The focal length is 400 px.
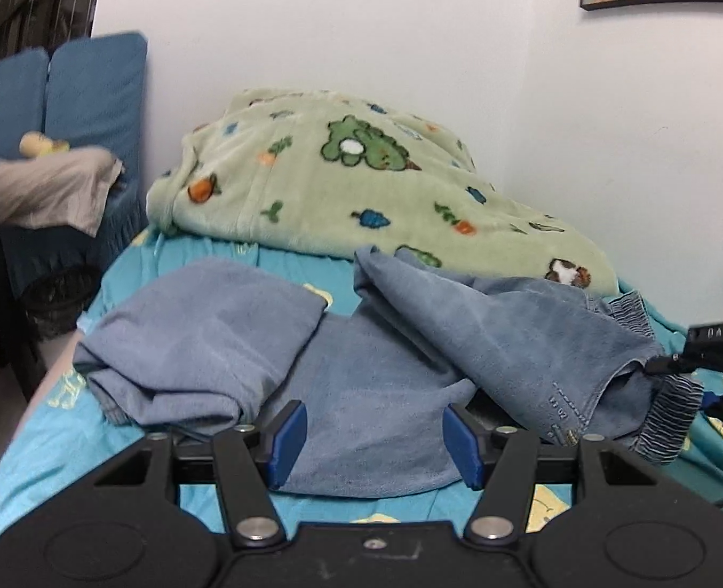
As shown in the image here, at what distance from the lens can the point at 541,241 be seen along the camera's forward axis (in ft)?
2.126

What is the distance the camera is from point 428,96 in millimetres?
1140

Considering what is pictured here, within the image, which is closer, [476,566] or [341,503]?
[476,566]

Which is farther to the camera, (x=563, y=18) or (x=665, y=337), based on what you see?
(x=563, y=18)

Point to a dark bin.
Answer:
[57,299]

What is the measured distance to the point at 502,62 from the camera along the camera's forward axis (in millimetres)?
1111

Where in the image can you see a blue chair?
(84,112)

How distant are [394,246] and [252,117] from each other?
1.503 ft

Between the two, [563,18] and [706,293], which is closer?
[706,293]

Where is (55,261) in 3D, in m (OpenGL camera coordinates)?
(-0.720, 0.087, -0.725)

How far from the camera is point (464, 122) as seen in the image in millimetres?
1195

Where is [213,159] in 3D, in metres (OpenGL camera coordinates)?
(-0.272, 0.249, -0.666)

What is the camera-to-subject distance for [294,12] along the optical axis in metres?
0.951

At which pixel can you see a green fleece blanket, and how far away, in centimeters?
(356, 182), 65.3 centimeters

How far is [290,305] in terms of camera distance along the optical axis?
37.3 cm

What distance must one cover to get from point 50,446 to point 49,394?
0.256 ft

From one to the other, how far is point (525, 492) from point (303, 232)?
563 millimetres

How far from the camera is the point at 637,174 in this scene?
73.4 centimetres

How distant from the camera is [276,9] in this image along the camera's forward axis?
36.89 inches

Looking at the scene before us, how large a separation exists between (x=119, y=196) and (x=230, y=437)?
3.210 feet
